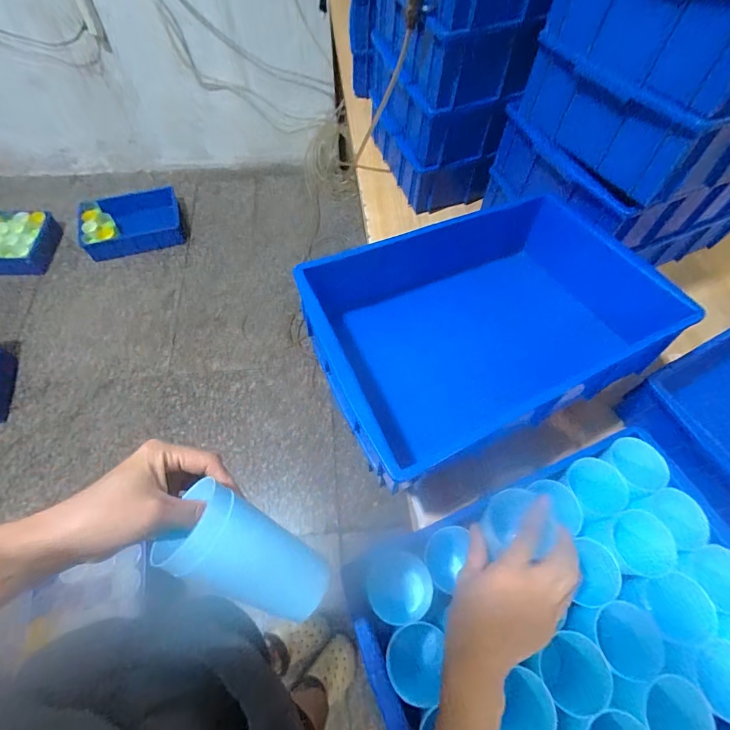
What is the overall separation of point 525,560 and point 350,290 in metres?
0.36

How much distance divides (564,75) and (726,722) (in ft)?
2.51

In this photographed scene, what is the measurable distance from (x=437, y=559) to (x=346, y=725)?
0.89 meters

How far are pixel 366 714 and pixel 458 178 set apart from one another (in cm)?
128.7

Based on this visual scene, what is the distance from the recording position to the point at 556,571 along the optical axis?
344 millimetres

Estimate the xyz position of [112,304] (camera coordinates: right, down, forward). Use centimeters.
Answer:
(-98.2, -23.5, 154.8)

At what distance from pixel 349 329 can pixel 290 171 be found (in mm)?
1692

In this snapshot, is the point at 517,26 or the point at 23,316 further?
the point at 23,316

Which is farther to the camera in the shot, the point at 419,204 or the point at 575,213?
the point at 419,204

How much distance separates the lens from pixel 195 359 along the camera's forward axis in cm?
142.2

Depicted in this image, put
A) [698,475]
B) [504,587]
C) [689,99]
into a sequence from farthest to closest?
[698,475]
[689,99]
[504,587]

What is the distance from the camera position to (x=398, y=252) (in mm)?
520

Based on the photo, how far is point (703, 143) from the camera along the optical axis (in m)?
0.47

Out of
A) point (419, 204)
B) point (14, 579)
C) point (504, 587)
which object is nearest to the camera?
point (14, 579)

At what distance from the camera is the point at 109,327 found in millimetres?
1473

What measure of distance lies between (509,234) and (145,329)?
1325 mm

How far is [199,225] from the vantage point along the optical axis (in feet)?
5.70

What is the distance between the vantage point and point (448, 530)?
465 millimetres

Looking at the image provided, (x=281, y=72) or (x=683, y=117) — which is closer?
(x=683, y=117)

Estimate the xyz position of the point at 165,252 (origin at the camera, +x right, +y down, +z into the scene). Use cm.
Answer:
(-83.5, -47.1, 166.8)

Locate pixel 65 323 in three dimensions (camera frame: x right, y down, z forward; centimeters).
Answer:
(-114.3, -15.8, 152.1)

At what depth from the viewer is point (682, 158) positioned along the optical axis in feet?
1.56

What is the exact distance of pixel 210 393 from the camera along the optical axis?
1360 mm
